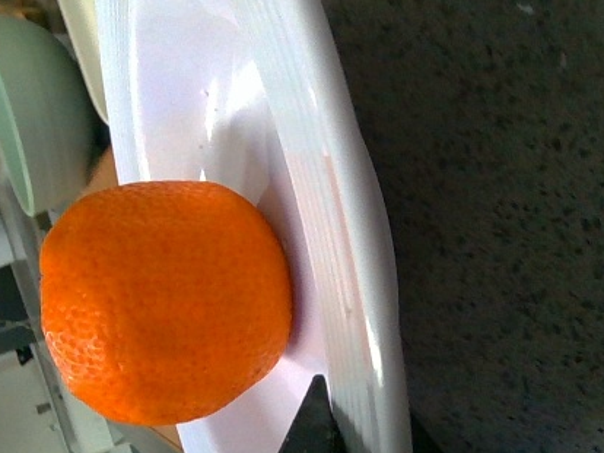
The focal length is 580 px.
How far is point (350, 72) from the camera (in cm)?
14.4
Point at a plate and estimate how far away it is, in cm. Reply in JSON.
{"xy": [223, 84], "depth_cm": 16.9}
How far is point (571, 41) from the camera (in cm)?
9.6
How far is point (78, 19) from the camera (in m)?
0.331
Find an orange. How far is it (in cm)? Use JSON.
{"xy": [165, 281], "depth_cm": 14.3}
